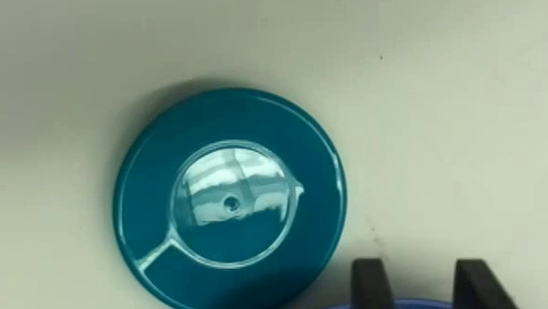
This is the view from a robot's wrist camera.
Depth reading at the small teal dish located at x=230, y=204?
around 29 centimetres
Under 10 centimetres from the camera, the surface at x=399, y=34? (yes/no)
no
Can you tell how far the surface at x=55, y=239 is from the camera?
around 28 centimetres
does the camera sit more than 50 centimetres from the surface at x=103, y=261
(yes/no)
no
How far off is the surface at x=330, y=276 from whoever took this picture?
around 31 centimetres
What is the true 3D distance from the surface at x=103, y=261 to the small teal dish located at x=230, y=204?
around 6 centimetres
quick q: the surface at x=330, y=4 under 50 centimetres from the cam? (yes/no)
yes
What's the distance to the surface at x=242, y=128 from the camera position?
around 28 centimetres
